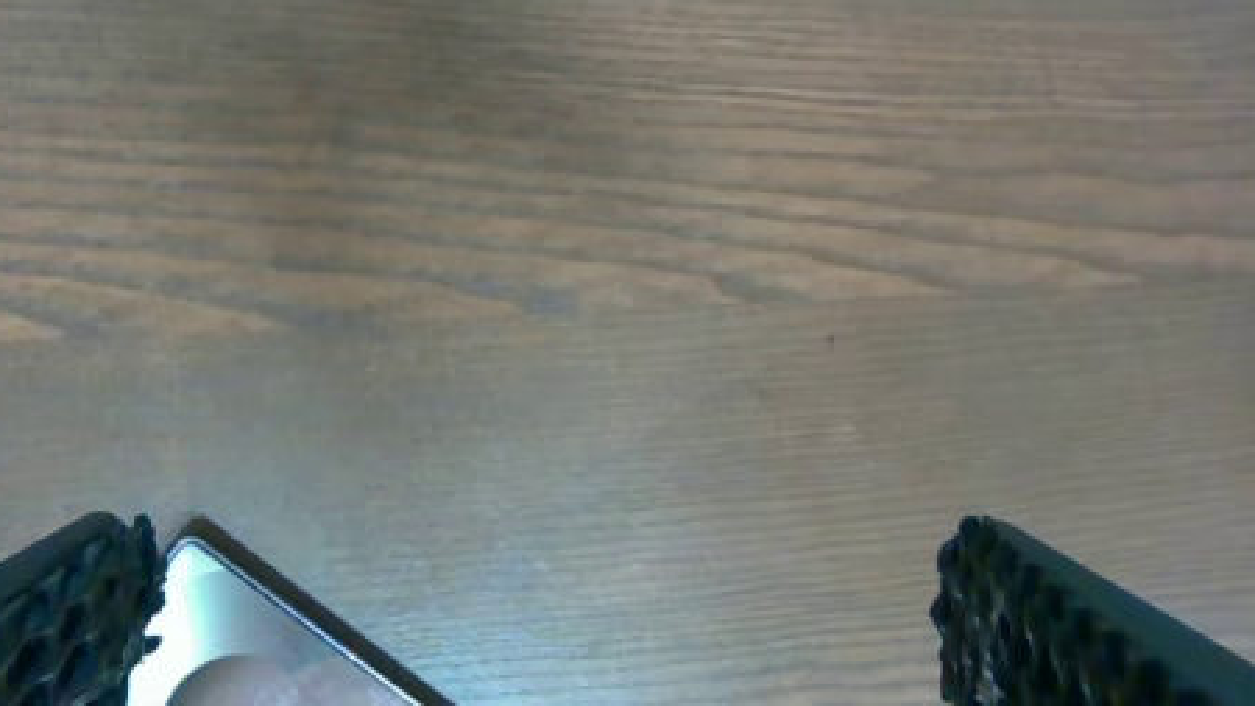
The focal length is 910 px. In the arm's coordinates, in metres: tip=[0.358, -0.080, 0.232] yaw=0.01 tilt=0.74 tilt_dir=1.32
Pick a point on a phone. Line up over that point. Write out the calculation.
Phone: at (260, 679)
Going straight down, the gripper lands at: (393, 509)
Gap right in the image ≈ -0.041 m
Gap up in the image ≈ -0.055 m
Image right, in the arm's axes = (cos(yaw), sin(yaw)) = (cos(0.01), sin(0.01)) = (1.000, 0.010)
Image up, in the arm's axes = (-sin(yaw), cos(yaw)) = (-0.010, 1.000)
Move = gap right · image right + gap up · image up = -0.041 · (1.000, 0.010) + (-0.055) · (-0.010, 1.000) = (-0.040, -0.055) m
New position = tip + move = (0.358, -0.080) + (-0.040, -0.055) = (0.318, -0.135) m
Length of the move = √((-0.040)² + (-0.055)²) = 0.068 m
Lined up already (within 0.02 m)? 0.068 ≥ 0.02, so no
